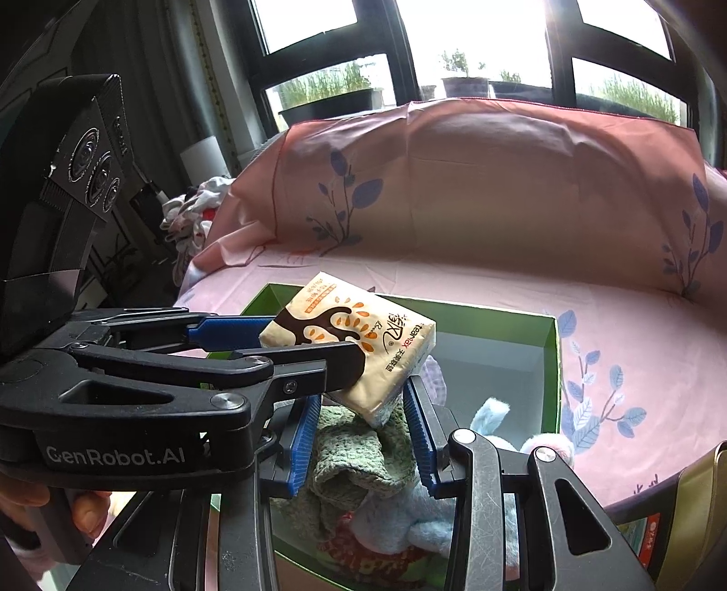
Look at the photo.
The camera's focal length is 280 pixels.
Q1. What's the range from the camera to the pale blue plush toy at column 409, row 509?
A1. 9.4 centimeters

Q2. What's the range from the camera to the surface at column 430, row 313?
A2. 22.0 centimeters

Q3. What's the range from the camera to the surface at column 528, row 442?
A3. 10.3 centimeters

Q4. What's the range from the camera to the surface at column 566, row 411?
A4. 18.3 centimeters

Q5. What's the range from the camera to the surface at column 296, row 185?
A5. 46.8 centimeters

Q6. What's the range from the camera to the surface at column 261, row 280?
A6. 42.3 centimeters

